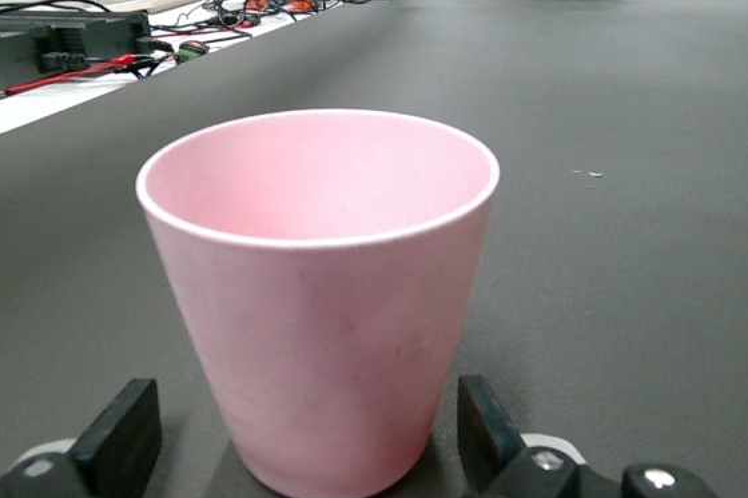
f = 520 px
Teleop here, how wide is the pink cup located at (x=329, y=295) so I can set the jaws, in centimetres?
6.4 cm.
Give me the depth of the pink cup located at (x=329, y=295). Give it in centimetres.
8.5 cm.
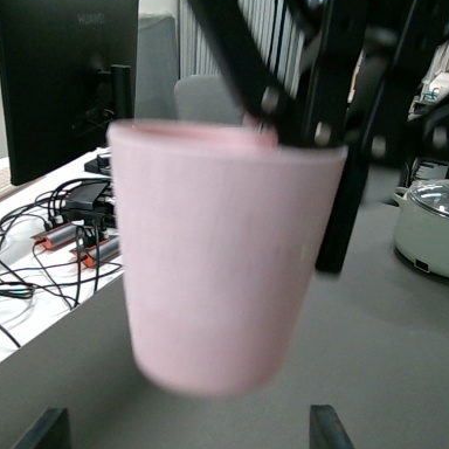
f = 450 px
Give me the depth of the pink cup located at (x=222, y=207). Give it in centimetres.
13.1 cm.
